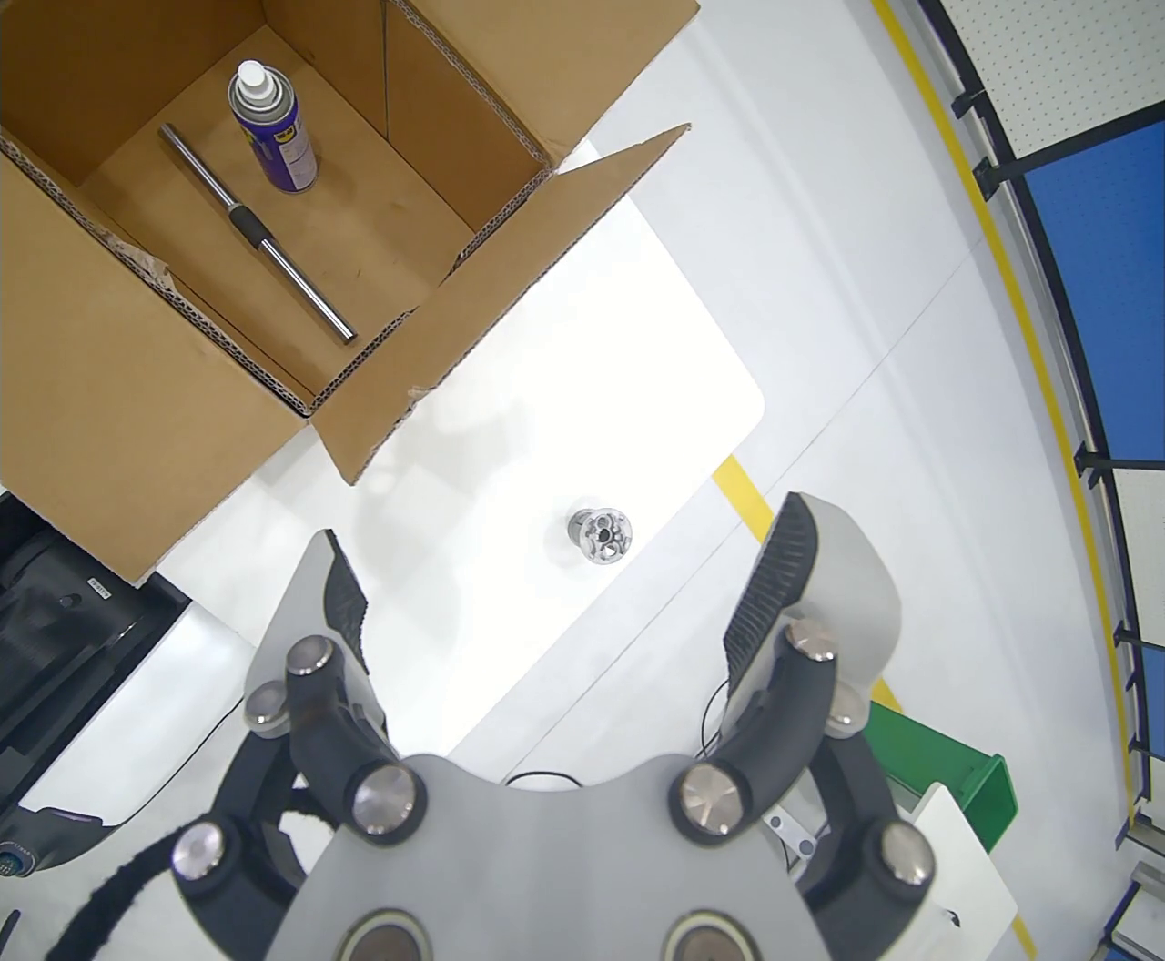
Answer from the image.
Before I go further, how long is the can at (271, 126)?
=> 10.5 cm.
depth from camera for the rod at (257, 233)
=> 35.9 cm.
